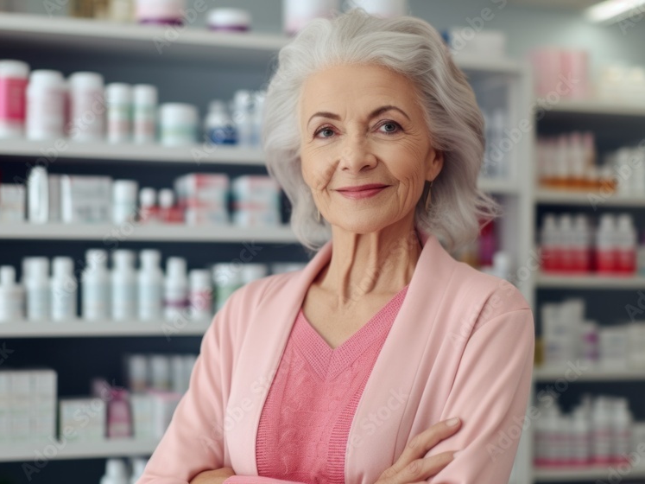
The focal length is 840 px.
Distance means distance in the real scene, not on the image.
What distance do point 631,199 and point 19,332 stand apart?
2180 millimetres

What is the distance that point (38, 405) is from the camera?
242 cm

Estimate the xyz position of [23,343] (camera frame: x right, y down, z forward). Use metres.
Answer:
(-0.98, 0.33, 2.70)

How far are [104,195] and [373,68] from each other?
4.94ft

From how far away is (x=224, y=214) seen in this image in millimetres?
2576

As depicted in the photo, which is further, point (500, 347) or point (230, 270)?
point (230, 270)

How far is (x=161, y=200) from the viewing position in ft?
8.29

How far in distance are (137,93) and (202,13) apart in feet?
2.02

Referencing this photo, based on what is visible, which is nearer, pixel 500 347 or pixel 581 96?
pixel 500 347

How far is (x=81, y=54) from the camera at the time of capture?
272cm

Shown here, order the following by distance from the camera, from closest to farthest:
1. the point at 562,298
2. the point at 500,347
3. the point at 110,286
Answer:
the point at 500,347 → the point at 110,286 → the point at 562,298

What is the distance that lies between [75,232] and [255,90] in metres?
0.91

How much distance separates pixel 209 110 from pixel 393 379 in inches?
79.7

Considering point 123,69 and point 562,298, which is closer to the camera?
point 123,69

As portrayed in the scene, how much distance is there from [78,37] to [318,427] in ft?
5.82

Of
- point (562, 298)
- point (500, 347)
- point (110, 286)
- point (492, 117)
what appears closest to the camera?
point (500, 347)

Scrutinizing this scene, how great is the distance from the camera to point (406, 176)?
116 cm

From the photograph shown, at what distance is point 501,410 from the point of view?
42.2 inches

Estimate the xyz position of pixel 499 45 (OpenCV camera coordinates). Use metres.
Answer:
(0.61, -0.68, 2.91)

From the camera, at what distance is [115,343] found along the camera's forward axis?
2.84 meters

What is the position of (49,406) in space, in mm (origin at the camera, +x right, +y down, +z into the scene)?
(-803, 484, 2432)

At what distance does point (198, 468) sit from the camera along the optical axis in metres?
1.21

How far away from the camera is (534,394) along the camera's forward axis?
3.09 meters
